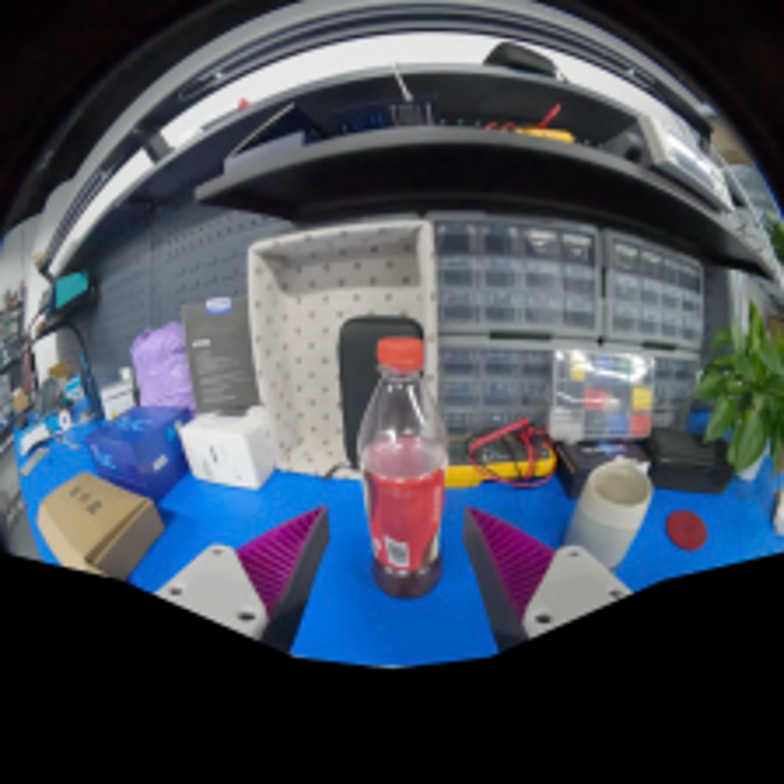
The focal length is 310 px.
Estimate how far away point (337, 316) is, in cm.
46.8
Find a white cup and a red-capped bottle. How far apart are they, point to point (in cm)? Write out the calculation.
White cup: at (610, 512), depth ≈ 20.8 cm
Red-capped bottle: at (404, 474), depth ≈ 20.5 cm
Difference in the image plane ≈ 19.8 cm
Depth difference = 20.8 - 20.5 = 0.3 cm
Straight-line distance = √(difference in the image plane² + depth difference²) = √(19.8² + 0.3²) = 19.8 cm
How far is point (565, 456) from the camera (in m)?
0.40
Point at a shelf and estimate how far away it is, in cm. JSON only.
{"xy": [491, 176], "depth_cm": 34.8}
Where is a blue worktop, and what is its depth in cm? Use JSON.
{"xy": [351, 624], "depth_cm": 22.7}
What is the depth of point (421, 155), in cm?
30.2
